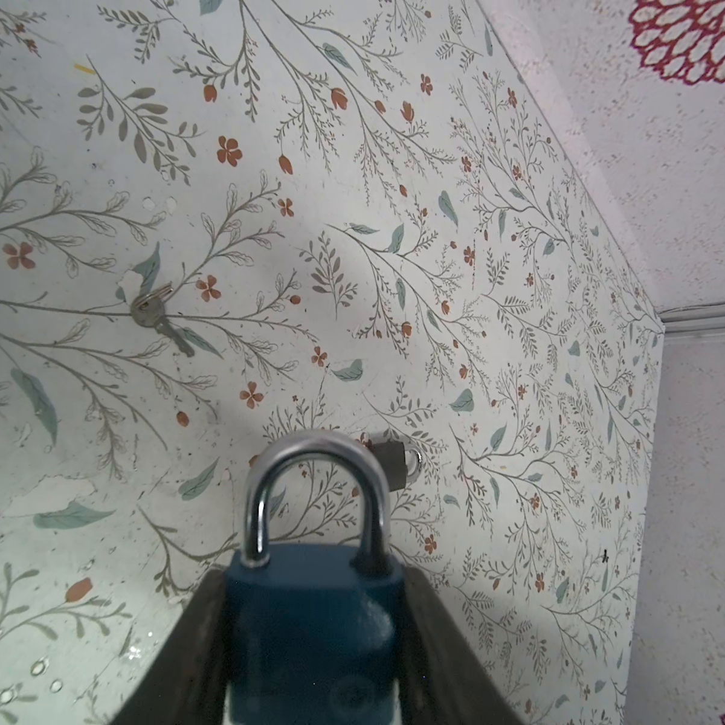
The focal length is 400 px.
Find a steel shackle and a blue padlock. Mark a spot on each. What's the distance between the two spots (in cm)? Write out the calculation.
Steel shackle: pixel (301, 446), depth ≈ 8.6 cm
Blue padlock: pixel (313, 597), depth ≈ 8.0 cm
Gap across the image ≈ 2.7 cm
Depth gap = 8.6 − 8.0 = 0.6 cm
Straight-line distance = √(gap across the image² + depth gap²) = √(2.7² + 0.6²) = 2.8 cm
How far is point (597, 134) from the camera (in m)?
0.520
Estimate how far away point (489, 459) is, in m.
0.374
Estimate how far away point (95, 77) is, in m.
0.203
